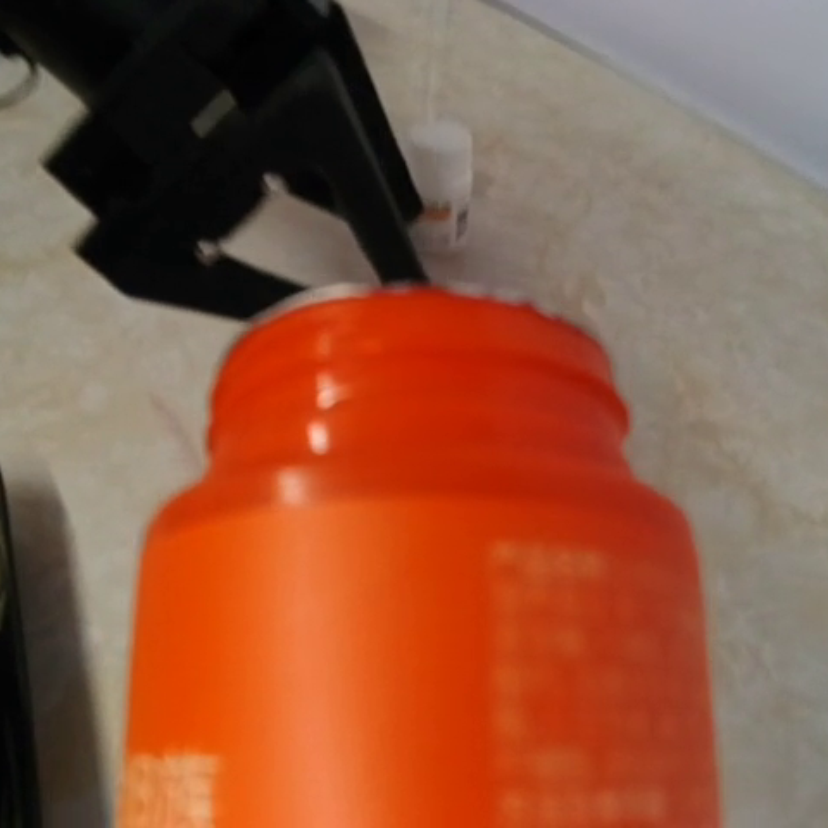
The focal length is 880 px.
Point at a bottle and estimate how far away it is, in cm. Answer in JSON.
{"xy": [421, 608], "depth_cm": 5.5}
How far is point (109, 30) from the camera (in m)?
0.20
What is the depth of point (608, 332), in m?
0.39
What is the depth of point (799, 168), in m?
0.55
